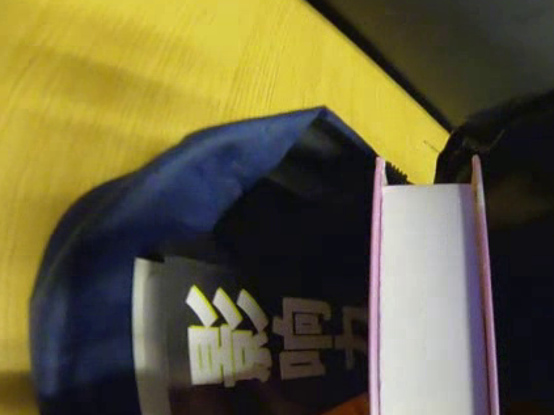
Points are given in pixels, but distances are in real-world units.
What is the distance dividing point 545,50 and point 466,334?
373 mm

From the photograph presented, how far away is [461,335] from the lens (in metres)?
0.09

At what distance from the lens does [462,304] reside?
92mm

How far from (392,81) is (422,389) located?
0.42 meters

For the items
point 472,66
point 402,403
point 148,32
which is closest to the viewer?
point 402,403

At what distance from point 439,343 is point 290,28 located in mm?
331

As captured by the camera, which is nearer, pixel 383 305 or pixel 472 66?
pixel 383 305

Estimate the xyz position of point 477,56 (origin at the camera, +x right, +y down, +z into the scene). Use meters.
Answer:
(0.187, -0.176, 0.359)

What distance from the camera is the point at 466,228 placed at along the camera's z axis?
101mm

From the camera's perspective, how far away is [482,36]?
32.8 cm

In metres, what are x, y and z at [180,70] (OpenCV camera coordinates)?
(-0.072, -0.099, 0.264)

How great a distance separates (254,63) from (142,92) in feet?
0.35

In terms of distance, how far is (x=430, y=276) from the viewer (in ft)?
0.33

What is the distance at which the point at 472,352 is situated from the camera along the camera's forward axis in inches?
3.37

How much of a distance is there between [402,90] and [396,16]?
0.13 m

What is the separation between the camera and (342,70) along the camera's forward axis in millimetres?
386

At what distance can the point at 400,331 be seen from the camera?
3.80 inches

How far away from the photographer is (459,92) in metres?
0.43

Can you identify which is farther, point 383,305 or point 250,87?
point 250,87

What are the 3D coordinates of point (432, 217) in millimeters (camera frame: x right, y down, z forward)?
(42, 3, 107)

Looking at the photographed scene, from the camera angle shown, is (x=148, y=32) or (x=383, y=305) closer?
(x=383, y=305)

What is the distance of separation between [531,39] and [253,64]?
0.842ft

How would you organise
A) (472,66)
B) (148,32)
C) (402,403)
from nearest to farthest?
(402,403)
(148,32)
(472,66)
